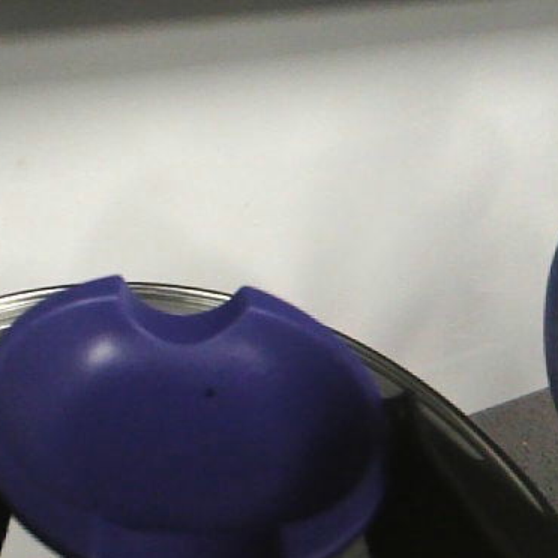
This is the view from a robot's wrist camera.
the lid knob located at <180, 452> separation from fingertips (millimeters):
5
